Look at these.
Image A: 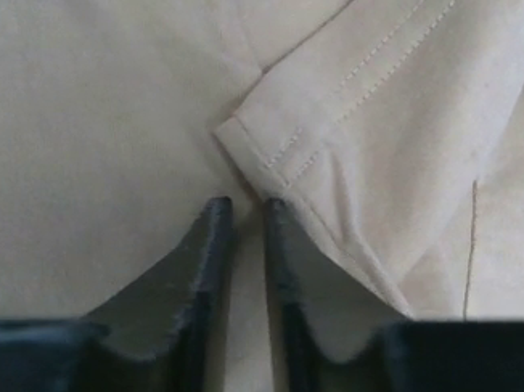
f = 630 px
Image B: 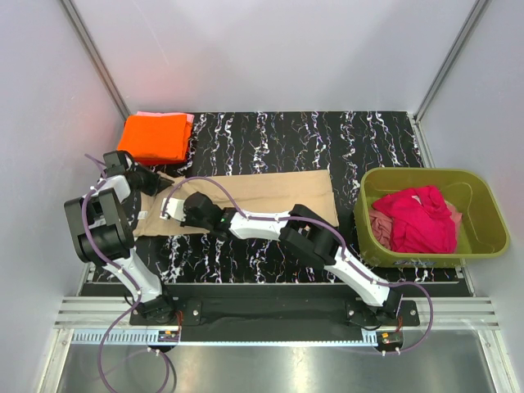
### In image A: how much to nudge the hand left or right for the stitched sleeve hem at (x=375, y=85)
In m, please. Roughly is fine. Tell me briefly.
Roughly 0.03 metres right.

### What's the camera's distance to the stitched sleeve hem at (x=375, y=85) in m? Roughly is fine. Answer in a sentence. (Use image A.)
The depth is 0.17 metres.

